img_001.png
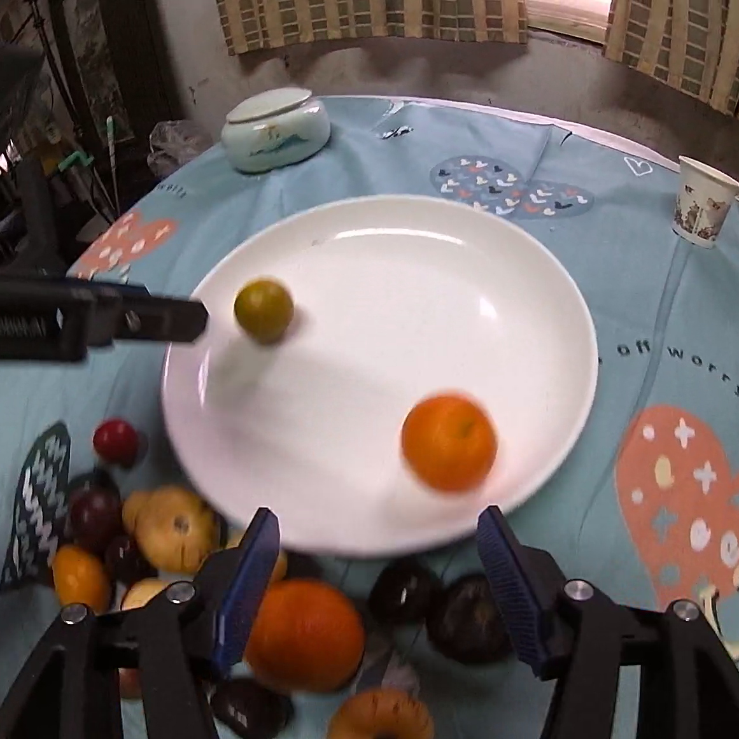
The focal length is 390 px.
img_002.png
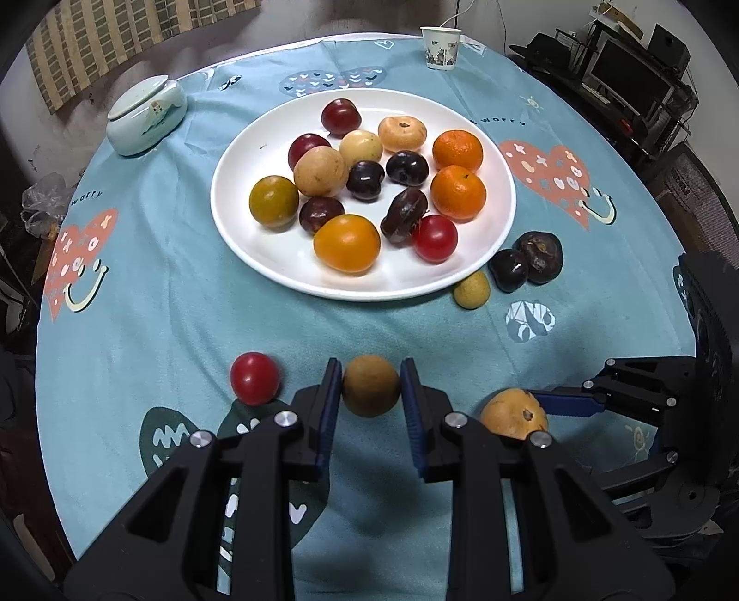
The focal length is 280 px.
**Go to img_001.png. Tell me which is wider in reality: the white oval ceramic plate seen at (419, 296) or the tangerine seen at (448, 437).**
the white oval ceramic plate

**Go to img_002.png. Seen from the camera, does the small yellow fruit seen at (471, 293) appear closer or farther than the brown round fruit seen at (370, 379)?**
farther

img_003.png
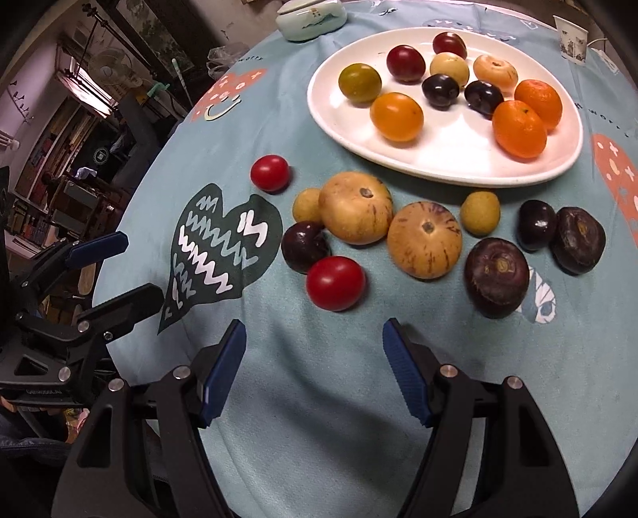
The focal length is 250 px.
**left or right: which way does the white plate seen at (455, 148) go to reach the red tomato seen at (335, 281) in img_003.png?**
left

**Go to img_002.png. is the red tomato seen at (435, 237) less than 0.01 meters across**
no

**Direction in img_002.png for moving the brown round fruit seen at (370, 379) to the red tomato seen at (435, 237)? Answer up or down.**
up

